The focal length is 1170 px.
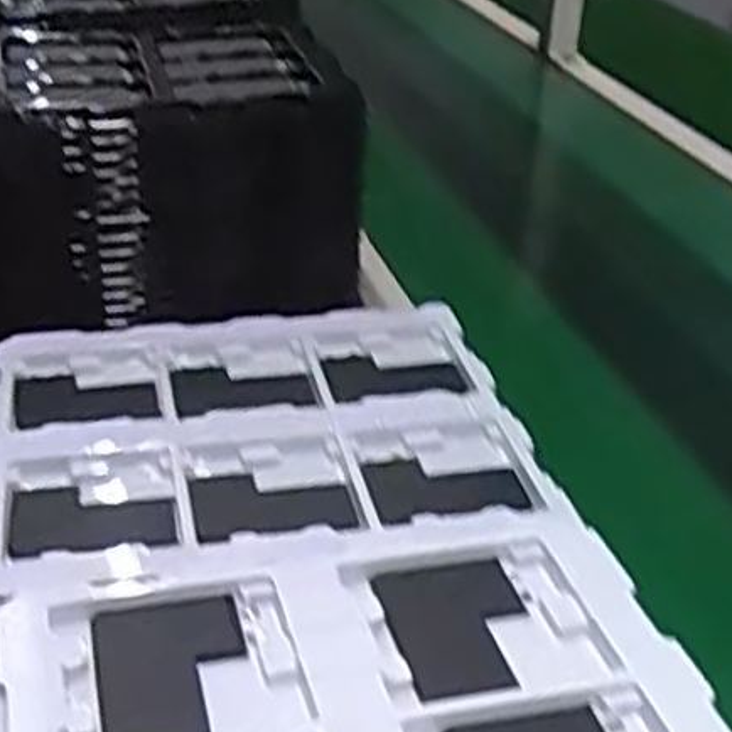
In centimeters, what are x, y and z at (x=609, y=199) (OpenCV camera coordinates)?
(27.3, -18.5, 137.0)

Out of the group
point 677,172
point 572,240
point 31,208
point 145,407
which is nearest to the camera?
point 145,407

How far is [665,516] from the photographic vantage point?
3.644 feet

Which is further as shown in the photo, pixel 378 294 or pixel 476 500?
pixel 378 294

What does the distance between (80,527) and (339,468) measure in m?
0.152

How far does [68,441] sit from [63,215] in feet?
0.651

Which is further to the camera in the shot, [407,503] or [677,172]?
[677,172]

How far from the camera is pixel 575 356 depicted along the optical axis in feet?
4.281

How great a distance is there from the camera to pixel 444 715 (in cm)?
45.3

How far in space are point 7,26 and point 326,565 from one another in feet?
2.158

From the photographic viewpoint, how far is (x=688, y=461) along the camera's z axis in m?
1.116

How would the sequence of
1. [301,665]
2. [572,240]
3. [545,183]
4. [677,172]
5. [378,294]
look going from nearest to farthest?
[301,665] → [378,294] → [677,172] → [572,240] → [545,183]

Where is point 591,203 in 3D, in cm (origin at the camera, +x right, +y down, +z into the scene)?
(26.8, -19.2, 145.1)

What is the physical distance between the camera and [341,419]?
722 millimetres

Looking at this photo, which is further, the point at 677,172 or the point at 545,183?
the point at 545,183

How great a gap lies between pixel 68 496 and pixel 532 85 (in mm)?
1222

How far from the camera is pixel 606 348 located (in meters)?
1.247

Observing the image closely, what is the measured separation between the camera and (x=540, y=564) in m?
0.546

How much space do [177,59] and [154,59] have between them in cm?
1.8

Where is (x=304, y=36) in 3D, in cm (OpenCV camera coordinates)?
(-5.2, -26.8, 99.0)

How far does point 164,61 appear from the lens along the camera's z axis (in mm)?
935

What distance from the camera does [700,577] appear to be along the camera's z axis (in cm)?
105.2

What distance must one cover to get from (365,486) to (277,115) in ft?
1.001
